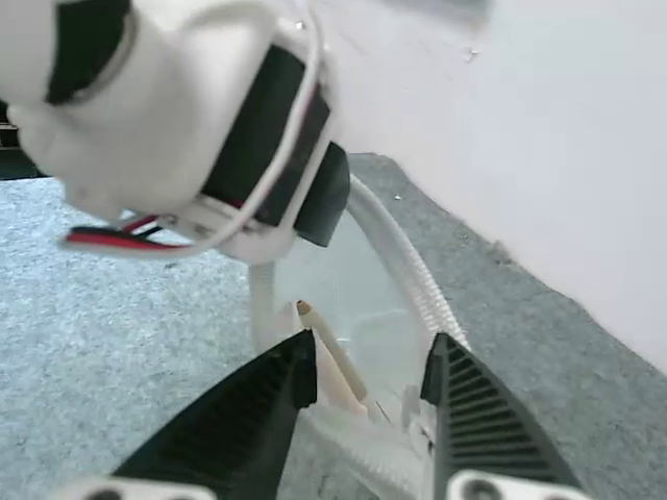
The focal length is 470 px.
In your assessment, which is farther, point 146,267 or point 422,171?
point 422,171

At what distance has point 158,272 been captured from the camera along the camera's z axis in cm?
42.7

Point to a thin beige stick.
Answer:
(335, 352)

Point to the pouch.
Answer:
(376,302)

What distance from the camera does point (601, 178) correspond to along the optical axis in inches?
19.08

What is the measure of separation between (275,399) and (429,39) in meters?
0.640

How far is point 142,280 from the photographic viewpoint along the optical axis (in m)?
0.414

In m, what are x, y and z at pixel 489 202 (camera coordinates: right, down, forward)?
(0.189, -0.063, 0.610)

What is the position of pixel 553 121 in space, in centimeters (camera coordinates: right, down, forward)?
(23.0, -14.2, 51.5)

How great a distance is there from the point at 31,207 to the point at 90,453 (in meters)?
0.295

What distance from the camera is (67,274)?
404 mm

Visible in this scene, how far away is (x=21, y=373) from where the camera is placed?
0.321 meters

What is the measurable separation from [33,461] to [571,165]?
53.5 centimetres

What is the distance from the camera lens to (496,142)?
1.915 ft

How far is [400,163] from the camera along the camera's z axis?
0.736 metres

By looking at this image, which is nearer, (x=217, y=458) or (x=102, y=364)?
(x=217, y=458)

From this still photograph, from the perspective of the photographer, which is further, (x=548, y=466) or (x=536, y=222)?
(x=536, y=222)

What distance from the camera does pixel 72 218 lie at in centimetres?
47.4

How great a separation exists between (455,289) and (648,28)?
296 millimetres
